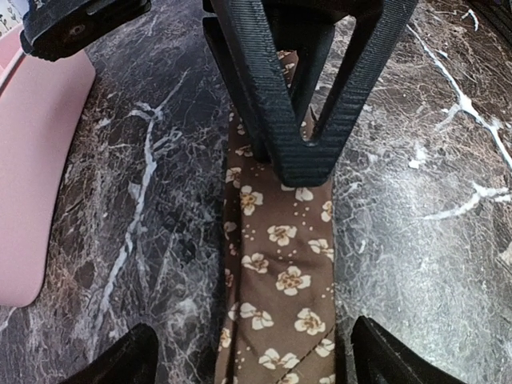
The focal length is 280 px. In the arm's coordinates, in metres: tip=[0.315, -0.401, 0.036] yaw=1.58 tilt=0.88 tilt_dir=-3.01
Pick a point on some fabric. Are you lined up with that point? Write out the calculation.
Fabric: at (278, 334)
Going straight down, the gripper lands at: (255, 338)
Error right in the picture ~ 0.009 m
Error up in the picture ~ 0.002 m
Picture right, in the arm's axes = (cos(yaw), sin(yaw)) = (cos(1.58), sin(1.58)) = (-0.009, 1.000)
Picture up, in the arm's axes = (-sin(yaw), cos(yaw)) = (-1.000, -0.009)
Move = error right * picture right + error up * picture up = 0.009 * (-0.009, 1.000) + 0.002 * (-1.000, -0.009) = (-0.002, 0.009) m
New position = tip + move = (0.315, -0.401) + (-0.002, 0.009) = (0.313, -0.392) m
Distance to move = sqrt((-0.002)**2 + 0.009**2) = 0.009 m
Lined up (within 0.02 m)? 0.009 < 0.02, so yes
